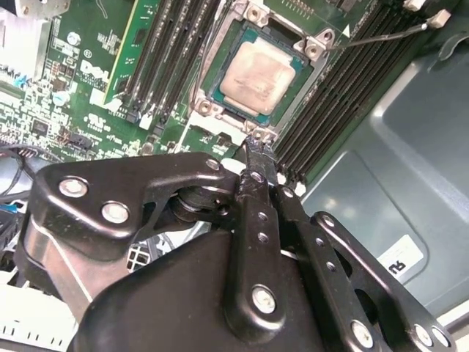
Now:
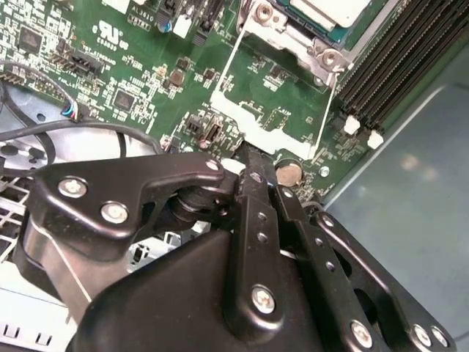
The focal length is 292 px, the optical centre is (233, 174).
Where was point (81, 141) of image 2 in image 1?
hidden
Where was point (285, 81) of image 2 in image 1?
[229, 147]
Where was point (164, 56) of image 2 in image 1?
[137, 134]
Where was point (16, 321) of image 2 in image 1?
[35, 328]
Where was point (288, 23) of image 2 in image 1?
[224, 112]
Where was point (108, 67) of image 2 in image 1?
[96, 143]
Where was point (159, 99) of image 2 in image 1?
hidden
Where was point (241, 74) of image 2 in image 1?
[195, 144]
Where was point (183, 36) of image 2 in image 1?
[147, 128]
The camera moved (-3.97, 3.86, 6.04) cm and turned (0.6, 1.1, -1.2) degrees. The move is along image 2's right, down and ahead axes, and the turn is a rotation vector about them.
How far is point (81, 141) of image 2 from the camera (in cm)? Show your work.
In image 1: hidden, so can't triangulate
Depth by eye ~ 21.4 cm
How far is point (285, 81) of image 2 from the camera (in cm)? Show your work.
In image 1: (229, 147)
Lens distortion: small
Without the rotation = (229, 147) rotated by (-0.6, -1.1, 1.2) degrees = (224, 150)
Parallax in y = 150 - 81 = 69 px
Pixels from centre = 150 - 174 = -24 px
Depth = (focal length * move down - pixels from centre * move ahead) / parallax = (292 * 3.86 - (-24) * 6.04) / 69 = (1127.12 - (-144.96)) / 69 = 1272.08 / 69 = 18.4 cm
